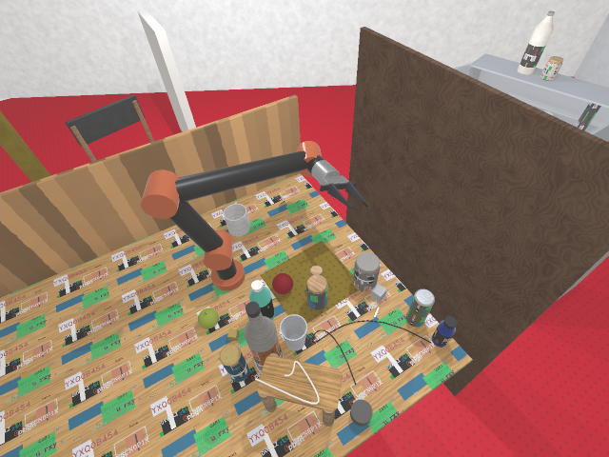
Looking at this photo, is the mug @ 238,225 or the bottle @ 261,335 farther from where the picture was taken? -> mug
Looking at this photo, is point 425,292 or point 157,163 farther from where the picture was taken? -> point 157,163
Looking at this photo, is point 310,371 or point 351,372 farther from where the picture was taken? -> point 351,372
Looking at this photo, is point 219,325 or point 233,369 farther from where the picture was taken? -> point 219,325
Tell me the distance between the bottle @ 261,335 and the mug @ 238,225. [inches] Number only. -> 20.5
